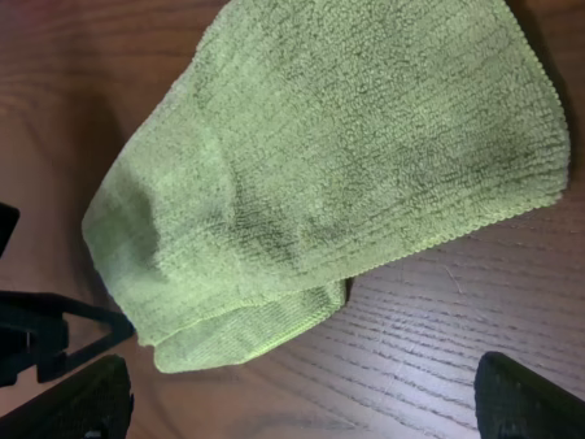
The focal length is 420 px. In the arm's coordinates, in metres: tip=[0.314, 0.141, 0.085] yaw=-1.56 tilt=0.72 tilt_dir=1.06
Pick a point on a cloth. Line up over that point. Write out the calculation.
Cloth: pixel (354, 134)
Spot straight below the gripper: (442, 300)
Offset right in the image ≈ -0.036 m
Offset up in the image ≈ 0.068 m
Image right, in the arm's axes = (cos(yaw), sin(yaw)) = (cos(-1.56), sin(-1.56)) = (0.011, -1.000)
Image up, in the arm's axes = (-sin(yaw), cos(yaw)) = (1.000, 0.011)
Move = offset right · image right + offset up · image up = -0.036 · (0.011, -1.000) + 0.068 · (1.000, 0.011) = (0.068, 0.037) m
Target = tip + move = (0.314, 0.141) + (0.068, 0.037) = (0.382, 0.178) m
Distance to move = √(0.068² + 0.037²) = 0.077 m
Already lined up (within 0.02 m)? 0.077 ≥ 0.02, so no
